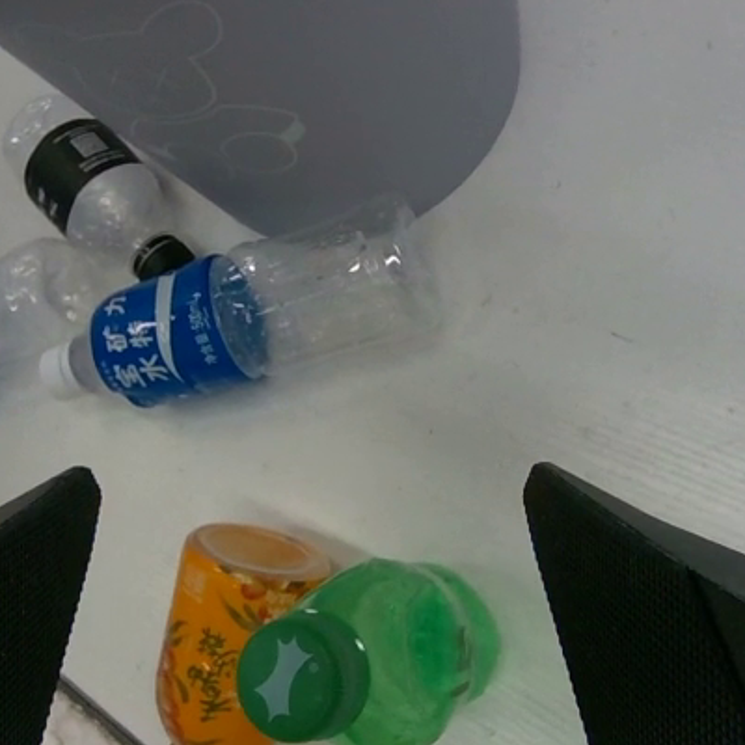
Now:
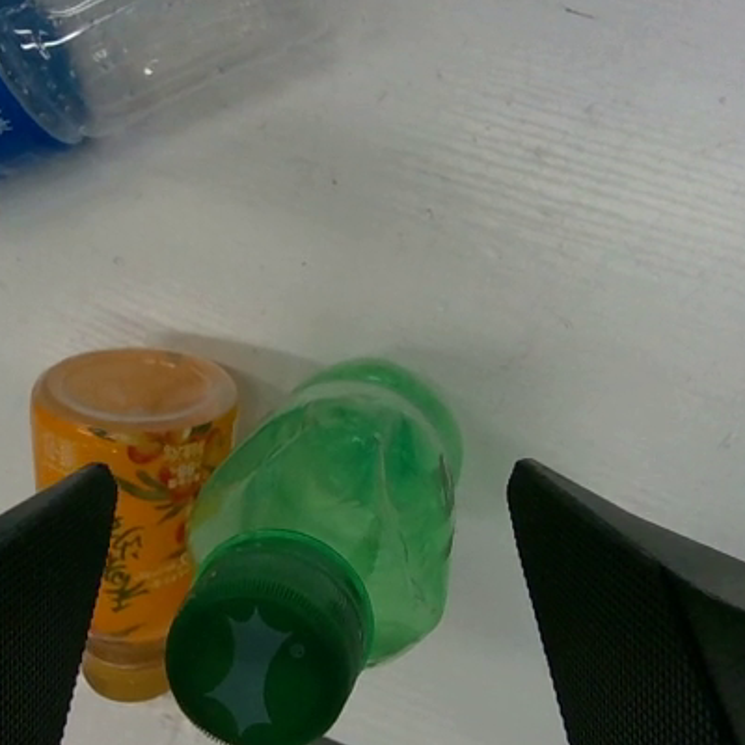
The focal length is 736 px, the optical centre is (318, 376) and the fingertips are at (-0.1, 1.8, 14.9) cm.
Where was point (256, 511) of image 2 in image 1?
[312, 606]
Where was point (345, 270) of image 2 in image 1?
[429, 497]
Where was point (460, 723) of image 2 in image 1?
out of view
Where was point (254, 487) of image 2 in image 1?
[315, 597]
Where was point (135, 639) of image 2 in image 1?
out of view
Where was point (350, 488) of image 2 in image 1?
[379, 609]
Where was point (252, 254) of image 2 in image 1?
[362, 474]
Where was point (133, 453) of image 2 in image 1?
[244, 589]
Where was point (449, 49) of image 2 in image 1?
[525, 350]
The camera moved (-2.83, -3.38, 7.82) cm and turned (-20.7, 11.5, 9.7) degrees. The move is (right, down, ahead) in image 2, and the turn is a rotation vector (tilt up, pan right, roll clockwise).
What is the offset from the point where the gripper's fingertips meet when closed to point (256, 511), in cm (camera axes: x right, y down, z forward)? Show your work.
In image 1: (312, 606)
Lens distortion: small
With the camera's turn undone = (312, 606) rotated by (20.7, -11.5, -9.7) degrees = (181, 345)
Parallax in y = 345 - 511 = -166 px
Pixels from centre = 345 - 376 = -31 px
Depth = (focal length * move down - pixels from centre * move ahead) / parallax = (736 * (-3.38) - (-31) * 7.82) / (-166) = (-2487.68 - (-242.42)) / (-166) = -2245.26 / (-166) = 13.5 cm
Right of the camera = (x - centre x) * depth / focal length = (256 - 318) * 13.5 / 736 = -1.1 cm
Down from the camera = (y - centre y) * depth / focal length = (511 - 376) * 13.5 / 736 = 2.5 cm
Offset = (right, down, depth) - fingertips = (-1.1, 2.5, 13.5) - (-0.1, 1.8, 14.9) = (-1.0, 0.7, -1.4) cm
Would the fingertips close on that exact spot? yes
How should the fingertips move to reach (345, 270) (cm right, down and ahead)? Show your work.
In image 1: (429, 497)
Lens distortion: small
With the camera's turn undone = (429, 497) rotated by (20.7, -11.5, -9.7) degrees = (276, 221)
Parallax in x = 276 - 345 = -69 px
Pixels from centre = 276 - 318 = -42 px
Depth = (focal length * move right - pixels from centre * move ahead) / parallax = (736 * (-2.83) - (-42) * 7.82) / (-69) = (-2082.88 - (-328.44)) / (-69) = -1754.44 / (-69) = 25.4 cm
Right of the camera = (x - centre x) * depth / focal length = (345 - 318) * 25.4 / 736 = 0.9 cm
Down from the camera = (y - centre y) * depth / focal length = (270 - 376) * 25.4 / 736 = -3.7 cm
Offset = (right, down, depth) - fingertips = (0.9, -3.7, 25.4) - (-0.1, 1.8, 14.9) = (1.0, -5.5, 10.5) cm
Would the fingertips close on that exact spot? no
